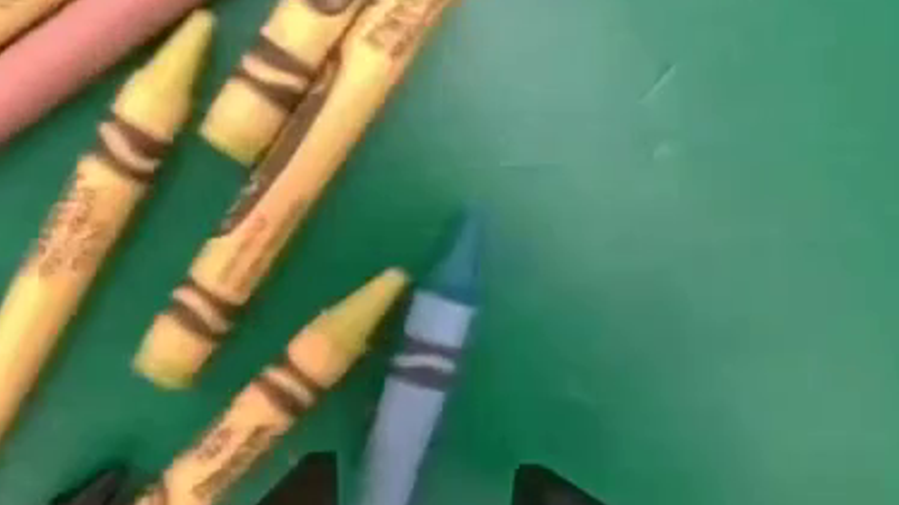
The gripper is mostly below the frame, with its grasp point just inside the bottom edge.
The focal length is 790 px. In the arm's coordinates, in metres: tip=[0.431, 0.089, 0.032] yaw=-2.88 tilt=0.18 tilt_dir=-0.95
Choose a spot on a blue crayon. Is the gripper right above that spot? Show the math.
Blue crayon: pixel (445, 304)
Where the gripper would land: (425, 495)
Error right in the image ~ 0.001 m
Error up in the image ~ 0.028 m
Image right, in the arm's axes = (cos(yaw), sin(yaw)) = (cos(-2.88), sin(-2.88)) = (-0.966, -0.259)
Image up, in the arm's axes = (-sin(yaw), cos(yaw)) = (0.259, -0.966)
Move = error right * image right + error up * image up = 0.001 * (-0.966, -0.259) + 0.028 * (0.259, -0.966) = (0.006, -0.027) m
New position = tip + move = (0.431, 0.089) + (0.006, -0.027) = (0.437, 0.062) m
Length of the move = sqrt(0.006**2 + (-0.027)**2) = 0.028 m
Lined up (within 0.02 m)? 0.028 >= 0.02, so no
